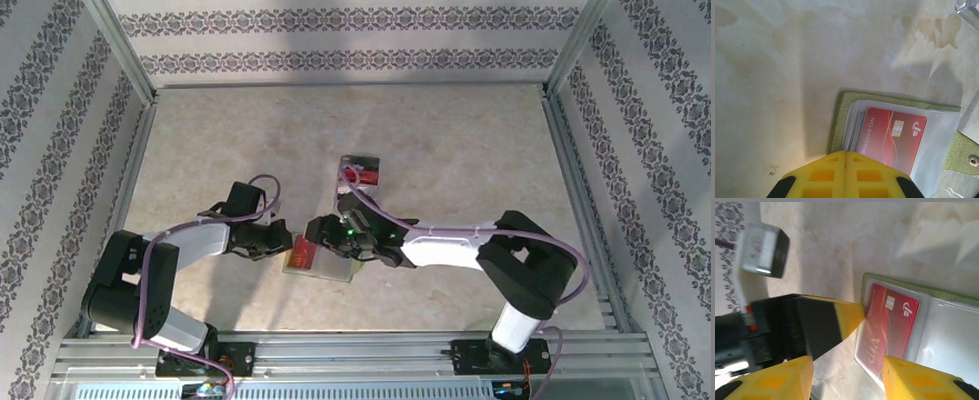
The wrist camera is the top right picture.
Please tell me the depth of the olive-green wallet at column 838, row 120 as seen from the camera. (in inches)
approximately 3.5 in

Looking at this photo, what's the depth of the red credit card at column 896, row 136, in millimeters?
approximately 106 mm

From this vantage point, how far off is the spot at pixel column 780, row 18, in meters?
approximately 0.062 m

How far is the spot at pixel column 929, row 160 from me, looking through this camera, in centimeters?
approximately 14.7 cm

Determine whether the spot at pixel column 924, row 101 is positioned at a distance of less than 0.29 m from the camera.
yes

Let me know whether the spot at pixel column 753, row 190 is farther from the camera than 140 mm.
no

